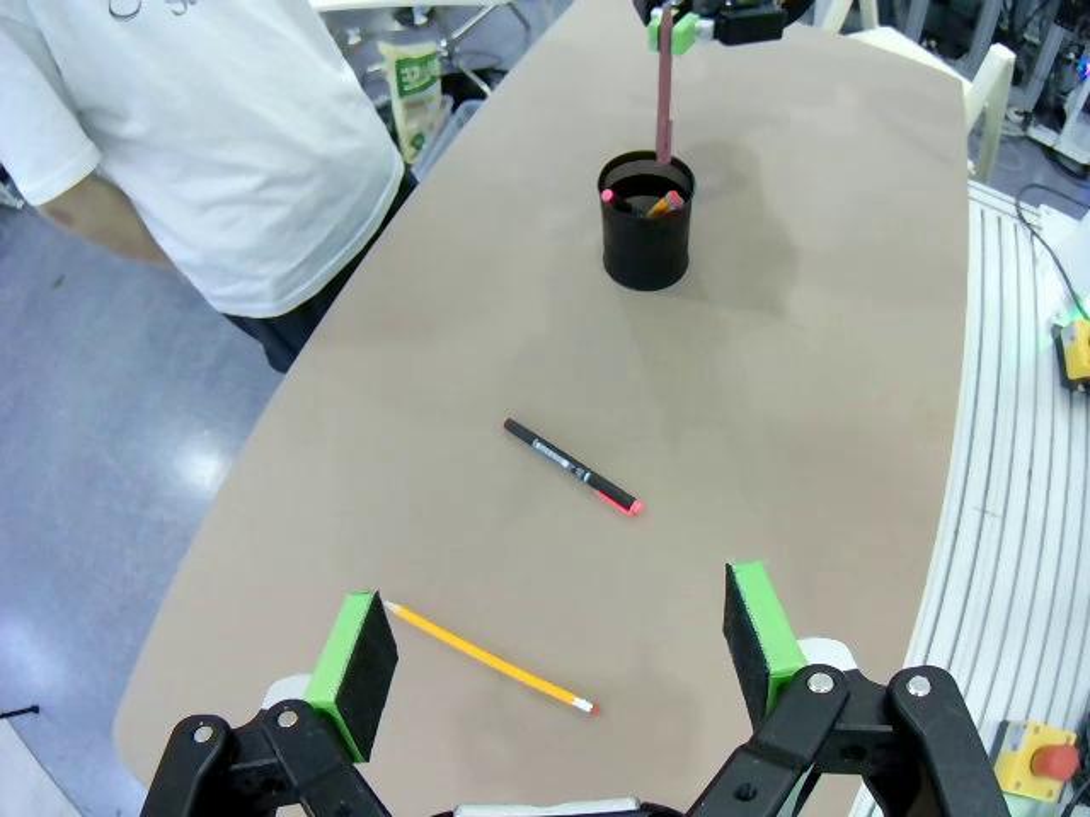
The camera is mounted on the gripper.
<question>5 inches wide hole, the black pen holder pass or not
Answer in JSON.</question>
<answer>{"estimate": true}</answer>
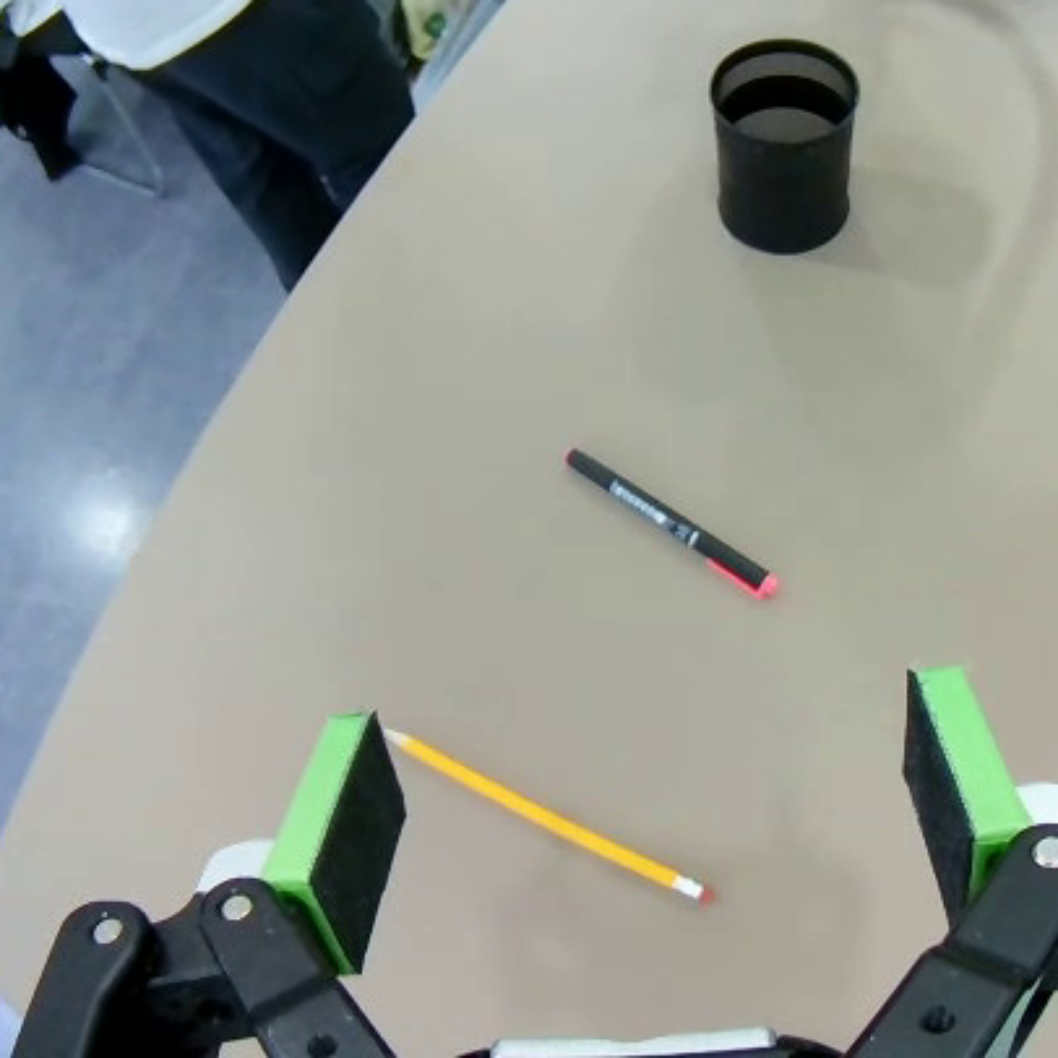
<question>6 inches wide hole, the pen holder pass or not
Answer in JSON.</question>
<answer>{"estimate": true}</answer>
